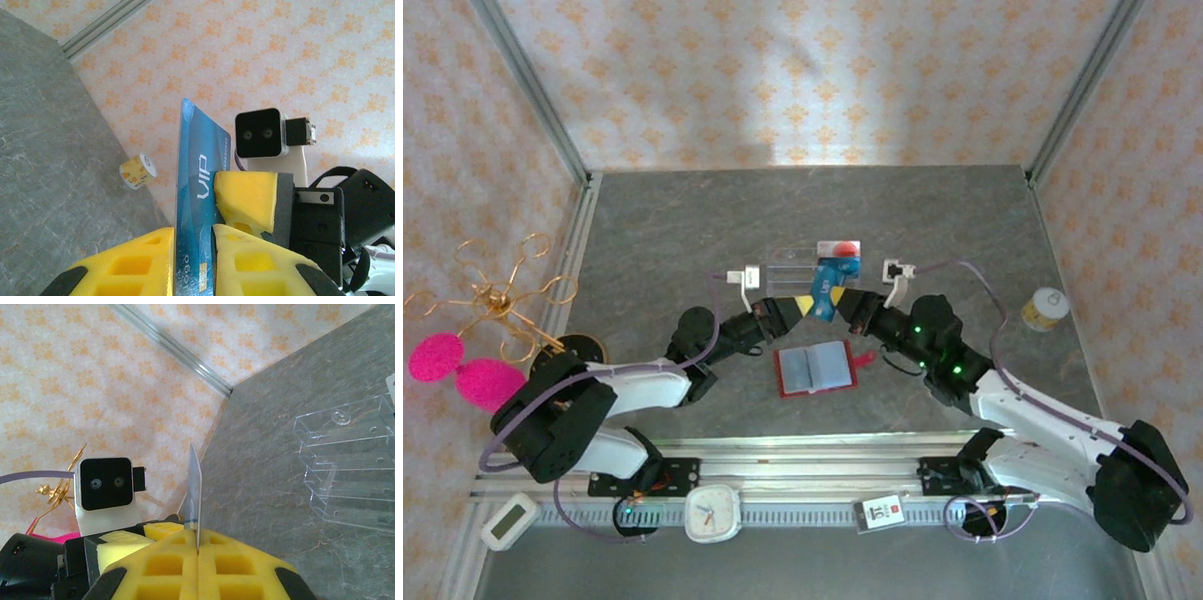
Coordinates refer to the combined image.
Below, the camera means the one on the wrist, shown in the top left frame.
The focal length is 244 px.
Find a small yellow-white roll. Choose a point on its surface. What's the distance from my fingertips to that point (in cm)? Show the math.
Where the fingertips would meet: at (197, 238), depth ≈ 9.4 cm
Small yellow-white roll: at (138, 171), depth ≈ 57.9 cm
Ahead = object depth - fingertip depth = 57.9 - 9.4 = 48.5 cm
Right of the fingertips ≈ -13.6 cm
Down from the fingertips ≈ 1.9 cm
Distance = sqrt(ahead^2 + right^2 + down^2) = sqrt(48.5^2 + (-13.6)^2 + 1.9^2) = 50.4 cm
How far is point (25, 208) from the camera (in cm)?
30.3
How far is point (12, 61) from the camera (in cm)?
45.2
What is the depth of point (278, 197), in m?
0.130
